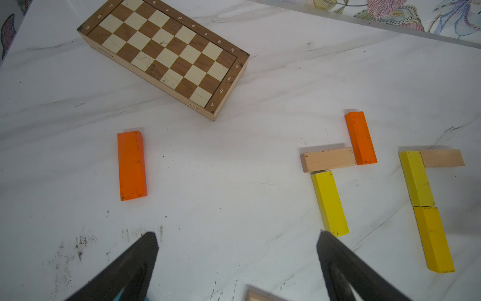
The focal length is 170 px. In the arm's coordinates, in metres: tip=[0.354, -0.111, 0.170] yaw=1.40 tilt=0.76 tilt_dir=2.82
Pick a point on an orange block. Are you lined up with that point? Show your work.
Orange block: pixel (131, 165)
Going straight down, the gripper lands at: (223, 215)
Error right in the picture ≈ -0.129 m
Error up in the picture ≈ 0.063 m
Picture right, in the arm's axes = (cos(yaw), sin(yaw)) = (cos(1.40), sin(1.40)) = (0.170, 0.985)
Picture up, in the arm's axes = (-sin(yaw), cos(yaw)) = (-0.985, 0.170)
Move = error right × picture right + error up × picture up = -0.129 × (0.170, 0.985) + 0.063 × (-0.985, 0.170) = (-0.084, -0.116) m
New position = tip + move = (0.354, -0.111) + (-0.084, -0.116) = (0.270, -0.227) m
Length of the move = √((-0.084)² + (-0.116)²) = 0.143 m
Lined up (within 0.02 m)? 0.143 ≥ 0.02, so no
